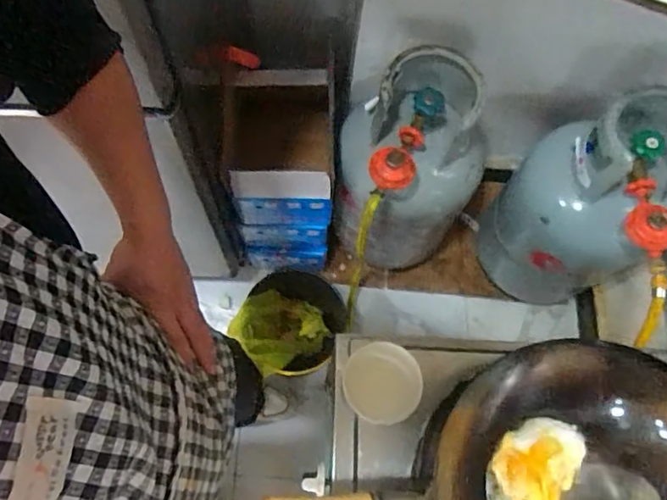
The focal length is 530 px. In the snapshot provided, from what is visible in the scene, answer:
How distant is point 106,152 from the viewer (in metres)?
0.483

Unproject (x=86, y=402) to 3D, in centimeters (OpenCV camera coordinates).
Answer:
(-14.4, 8.9, 30.4)

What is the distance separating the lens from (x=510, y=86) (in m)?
1.259

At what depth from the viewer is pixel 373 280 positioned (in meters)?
1.606

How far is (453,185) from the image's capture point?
1.163 metres

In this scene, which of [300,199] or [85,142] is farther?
[300,199]

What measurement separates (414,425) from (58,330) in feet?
2.056

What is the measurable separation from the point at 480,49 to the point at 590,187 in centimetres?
36.3

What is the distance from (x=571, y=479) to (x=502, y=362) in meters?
0.179

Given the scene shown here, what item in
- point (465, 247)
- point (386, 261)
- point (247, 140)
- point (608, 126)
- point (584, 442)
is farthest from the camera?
point (465, 247)

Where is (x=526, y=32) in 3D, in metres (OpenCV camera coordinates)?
(0.378, -0.426, 1.059)

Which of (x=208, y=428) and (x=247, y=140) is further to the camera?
(x=247, y=140)

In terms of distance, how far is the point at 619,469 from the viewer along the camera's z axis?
0.717 metres

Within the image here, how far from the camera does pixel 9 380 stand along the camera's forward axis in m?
0.255

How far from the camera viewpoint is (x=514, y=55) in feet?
3.746

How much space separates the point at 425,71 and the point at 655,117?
1.445ft

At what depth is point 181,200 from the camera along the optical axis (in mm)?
956

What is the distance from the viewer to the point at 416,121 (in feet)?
3.481

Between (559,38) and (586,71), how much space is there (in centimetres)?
14.1

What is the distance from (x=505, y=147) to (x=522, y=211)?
298 millimetres

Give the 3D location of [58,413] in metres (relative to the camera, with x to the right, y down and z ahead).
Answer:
(-0.150, 0.089, 0.282)

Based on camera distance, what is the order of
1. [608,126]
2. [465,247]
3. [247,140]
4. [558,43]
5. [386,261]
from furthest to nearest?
[465,247] → [386,261] → [247,140] → [558,43] → [608,126]

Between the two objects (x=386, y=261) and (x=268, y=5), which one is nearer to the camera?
(x=268, y=5)
